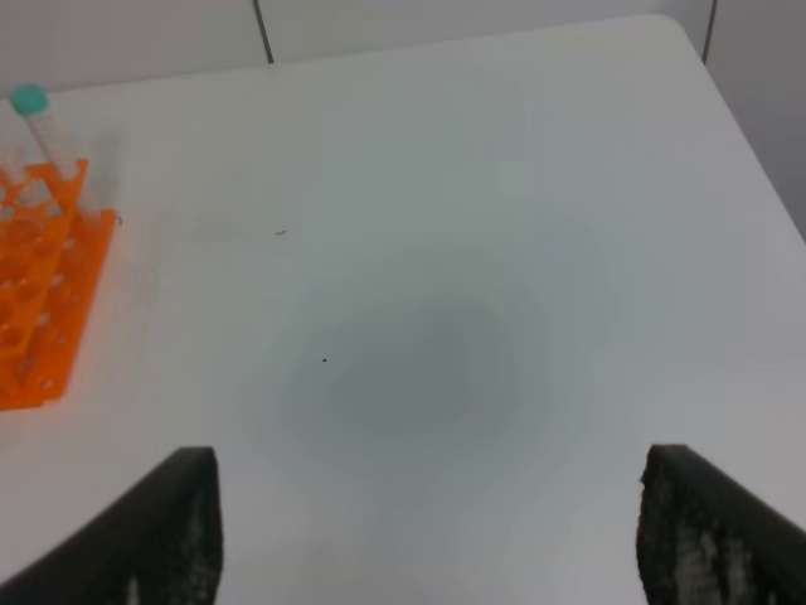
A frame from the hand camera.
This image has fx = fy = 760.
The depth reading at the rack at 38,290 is 46.0 centimeters.
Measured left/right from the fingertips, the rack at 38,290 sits 22.1 centimeters to the left.
